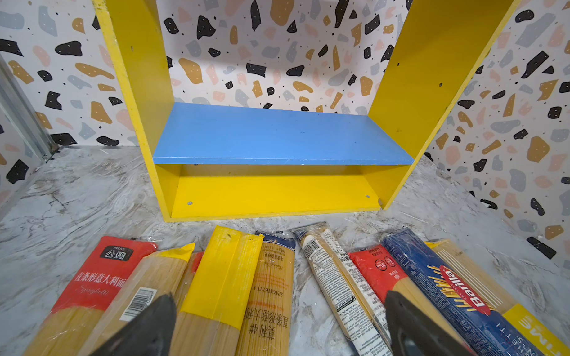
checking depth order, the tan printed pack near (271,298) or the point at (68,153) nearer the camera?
tan printed pack near (271,298)
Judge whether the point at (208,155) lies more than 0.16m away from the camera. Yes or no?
Yes.
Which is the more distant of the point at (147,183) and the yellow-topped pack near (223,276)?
point at (147,183)
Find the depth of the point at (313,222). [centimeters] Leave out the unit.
46
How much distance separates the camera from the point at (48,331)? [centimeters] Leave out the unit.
23
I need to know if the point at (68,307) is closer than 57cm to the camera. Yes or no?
Yes.
